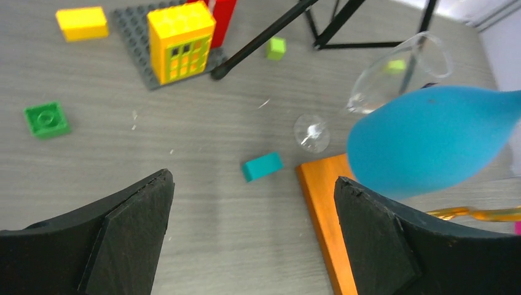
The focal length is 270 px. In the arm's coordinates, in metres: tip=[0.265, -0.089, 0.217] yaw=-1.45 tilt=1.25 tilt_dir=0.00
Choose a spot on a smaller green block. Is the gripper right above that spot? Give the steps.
Smaller green block: pixel (46, 118)
Where the gripper would land: (198, 217)
Gap right in the image ~ -0.178 m
Gap up in the image ~ 0.099 m
Image right, in the arm's axes = (cos(yaw), sin(yaw)) = (cos(-1.45), sin(-1.45)) = (0.121, -0.993)
Image up, in the arm's axes = (-sin(yaw), cos(yaw)) = (0.993, 0.121)
Move = gap right * image right + gap up * image up = -0.178 * (0.121, -0.993) + 0.099 * (0.993, 0.121) = (0.077, 0.189) m
Target = tip + move = (0.265, -0.089) + (0.077, 0.189) = (0.342, 0.100) m
Length of the move = sqrt(0.077**2 + 0.189**2) = 0.204 m
Lined up (within 0.02 m)? 0.204 >= 0.02, so no
